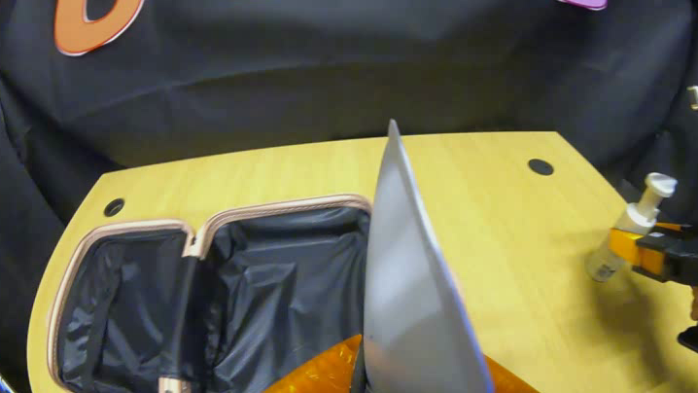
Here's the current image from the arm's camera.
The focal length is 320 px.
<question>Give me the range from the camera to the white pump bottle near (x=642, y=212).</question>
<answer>~23.0 cm</answer>
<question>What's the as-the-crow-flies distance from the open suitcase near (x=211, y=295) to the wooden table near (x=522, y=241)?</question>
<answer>~40.4 cm</answer>
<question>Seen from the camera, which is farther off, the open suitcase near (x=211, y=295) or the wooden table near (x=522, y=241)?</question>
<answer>The wooden table</answer>
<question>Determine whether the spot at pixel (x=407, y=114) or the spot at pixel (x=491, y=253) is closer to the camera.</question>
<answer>The spot at pixel (x=491, y=253)</answer>
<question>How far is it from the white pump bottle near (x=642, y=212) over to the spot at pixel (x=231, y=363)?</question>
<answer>~48.8 cm</answer>
